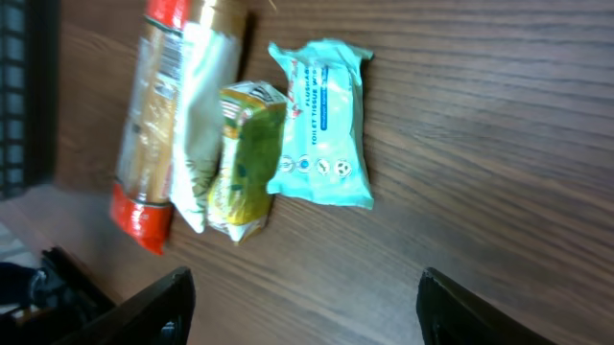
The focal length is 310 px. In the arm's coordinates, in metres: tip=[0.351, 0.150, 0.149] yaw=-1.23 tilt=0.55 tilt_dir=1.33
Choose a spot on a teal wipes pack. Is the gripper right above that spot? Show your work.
Teal wipes pack: at (320, 175)
Where the gripper would land: (401, 192)
Error right in the image: about -0.056 m
Error up in the image: about 0.012 m
Image right, in the arm's axes = (cos(yaw), sin(yaw)) = (cos(-1.23), sin(-1.23)) = (0.334, -0.942)
Image up, in the arm's axes = (-sin(yaw), cos(yaw)) = (0.942, 0.334)
Move = error right * image right + error up * image up = -0.056 * (0.334, -0.942) + 0.012 * (0.942, 0.334) = (-0.007, 0.057) m
New position = tip + move = (0.351, 0.150) + (-0.007, 0.057) = (0.344, 0.207) m
Distance to move = sqrt((-0.007)^2 + 0.057^2) = 0.057 m
Lined up (within 0.02 m)? 0.057 >= 0.02, so no
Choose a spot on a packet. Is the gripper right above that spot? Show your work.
Packet: at (240, 199)
Where the gripper would land: (401, 192)
Error right in the image: about -0.121 m
Error up in the image: about -0.010 m
Image right, in the arm's axes = (cos(yaw), sin(yaw)) = (cos(-1.23), sin(-1.23)) = (0.334, -0.942)
Image up, in the arm's axes = (-sin(yaw), cos(yaw)) = (0.942, 0.334)
Move = error right * image right + error up * image up = -0.121 * (0.334, -0.942) + (-0.010) * (0.942, 0.334) = (-0.050, 0.111) m
New position = tip + move = (0.351, 0.150) + (-0.050, 0.111) = (0.301, 0.261) m
Distance to move = sqrt((-0.050)^2 + 0.111^2) = 0.122 m
Lined up (within 0.02 m)? 0.122 >= 0.02, so no
